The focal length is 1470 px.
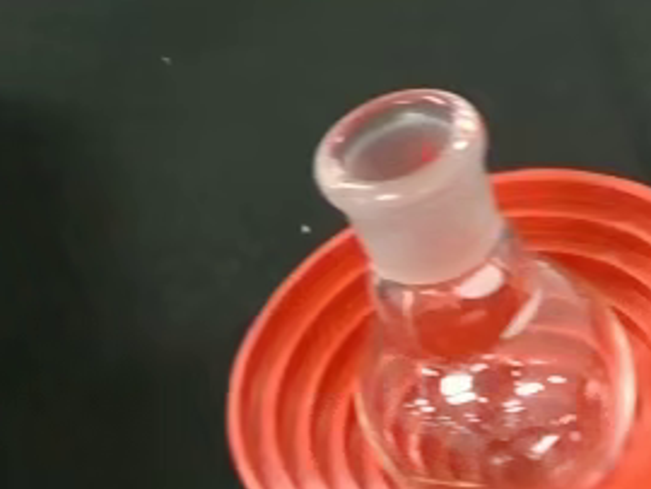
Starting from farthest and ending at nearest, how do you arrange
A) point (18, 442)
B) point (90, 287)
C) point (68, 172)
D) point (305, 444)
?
point (68, 172) > point (90, 287) > point (18, 442) > point (305, 444)

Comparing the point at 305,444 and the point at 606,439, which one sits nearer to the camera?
the point at 606,439

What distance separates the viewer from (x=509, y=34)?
39.5 cm

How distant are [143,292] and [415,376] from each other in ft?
0.432

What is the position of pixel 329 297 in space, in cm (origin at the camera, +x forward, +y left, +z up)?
(27.9, -0.1, -1.0)

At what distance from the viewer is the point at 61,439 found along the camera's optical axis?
1.099 feet

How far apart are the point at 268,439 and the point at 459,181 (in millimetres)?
64

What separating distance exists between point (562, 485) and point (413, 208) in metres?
0.054

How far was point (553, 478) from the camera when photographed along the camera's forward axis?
0.238 m

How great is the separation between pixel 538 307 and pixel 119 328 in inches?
5.53

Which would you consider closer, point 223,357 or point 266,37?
point 223,357

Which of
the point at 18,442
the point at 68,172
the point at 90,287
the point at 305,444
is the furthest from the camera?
the point at 68,172

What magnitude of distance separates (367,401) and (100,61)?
21.3 cm

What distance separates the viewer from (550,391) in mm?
242

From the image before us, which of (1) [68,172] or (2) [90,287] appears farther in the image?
(1) [68,172]

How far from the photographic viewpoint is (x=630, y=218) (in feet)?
0.888

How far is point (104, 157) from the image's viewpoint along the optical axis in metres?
0.405

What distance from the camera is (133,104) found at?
0.419 meters

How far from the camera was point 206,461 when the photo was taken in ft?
1.045

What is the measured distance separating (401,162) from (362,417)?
0.054 m

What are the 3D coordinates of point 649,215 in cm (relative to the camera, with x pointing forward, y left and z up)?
(26.8, -6.0, 0.5)

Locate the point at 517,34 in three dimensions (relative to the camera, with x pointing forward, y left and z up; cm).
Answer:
(39.4, -5.1, 5.7)

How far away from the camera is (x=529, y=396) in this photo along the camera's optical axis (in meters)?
0.241
